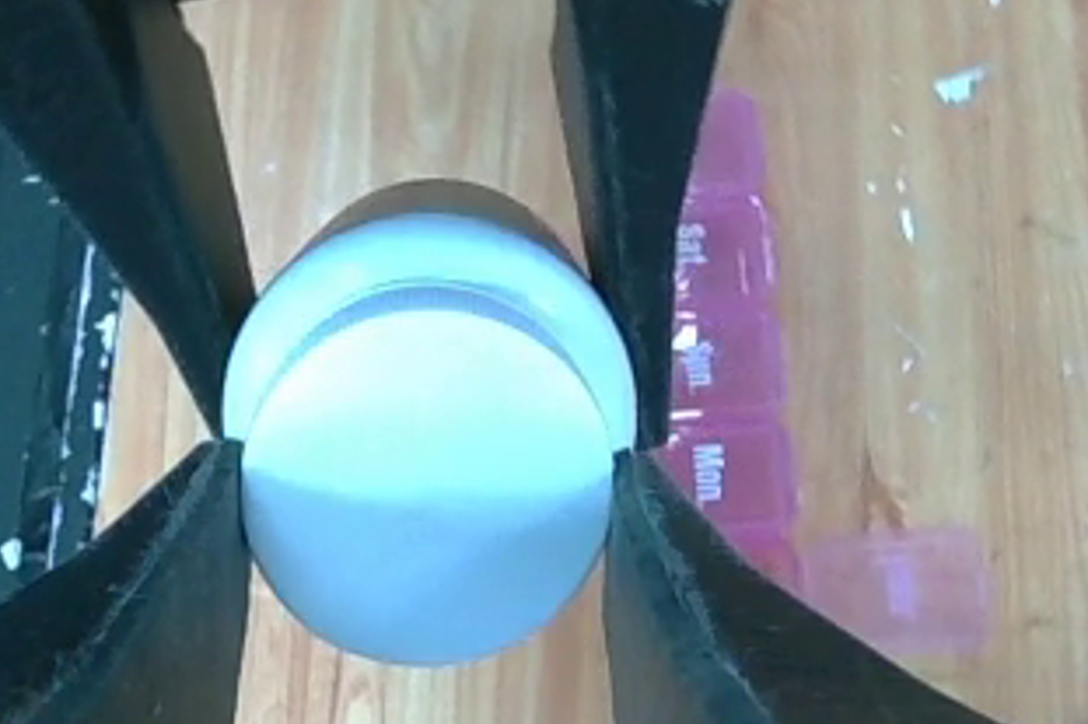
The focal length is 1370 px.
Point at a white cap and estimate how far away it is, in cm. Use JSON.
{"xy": [425, 403], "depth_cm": 13.7}
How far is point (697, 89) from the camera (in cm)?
16.2
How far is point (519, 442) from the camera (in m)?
0.138
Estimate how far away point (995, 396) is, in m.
0.346
